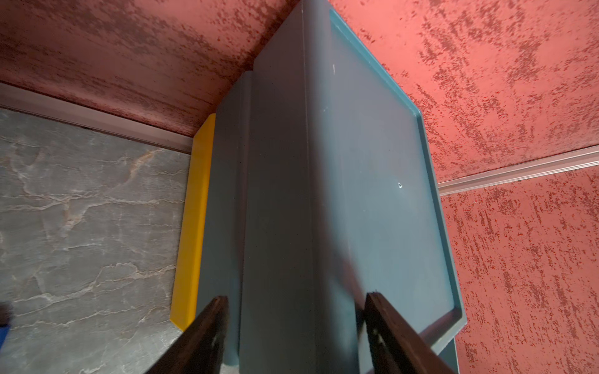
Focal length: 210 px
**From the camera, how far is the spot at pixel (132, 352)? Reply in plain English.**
Relative to the camera, the spot at pixel (132, 352) sits at a depth of 7.9 inches.

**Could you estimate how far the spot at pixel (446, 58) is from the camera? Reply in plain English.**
The depth at the spot at pixel (446, 58) is 7.9 inches.

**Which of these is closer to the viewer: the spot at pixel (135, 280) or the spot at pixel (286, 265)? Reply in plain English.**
Between the spot at pixel (135, 280) and the spot at pixel (286, 265), the one closer to the camera is the spot at pixel (286, 265).

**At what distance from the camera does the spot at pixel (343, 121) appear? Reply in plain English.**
The depth of the spot at pixel (343, 121) is 4.7 inches.

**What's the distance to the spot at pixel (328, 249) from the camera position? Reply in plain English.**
The image puts the spot at pixel (328, 249) at a depth of 3.4 inches.

